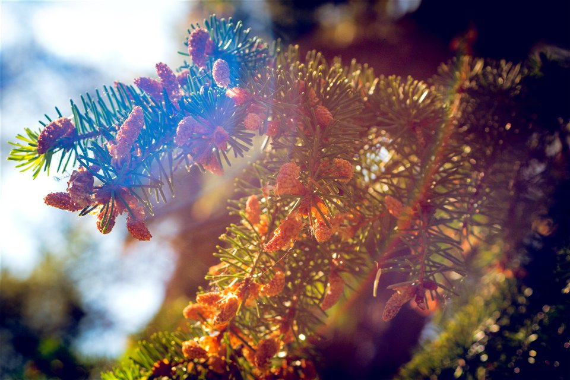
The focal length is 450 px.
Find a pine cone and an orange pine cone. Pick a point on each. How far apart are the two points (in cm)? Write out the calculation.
Pine cone: pixel (55, 134), depth ≈ 20.1 cm
Orange pine cone: pixel (284, 234), depth ≈ 17.6 cm
Gap in the image plane ≈ 11.2 cm
Depth gap = 20.1 - 17.6 = 2.5 cm
Straight-line distance = √(gap in the image plane² + depth gap²) = √(11.2² + 2.5²) = 11.5 cm
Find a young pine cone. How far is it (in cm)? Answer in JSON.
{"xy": [126, 137], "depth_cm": 17.2}
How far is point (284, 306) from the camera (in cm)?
21.6
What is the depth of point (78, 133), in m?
0.207
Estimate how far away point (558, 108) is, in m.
0.252
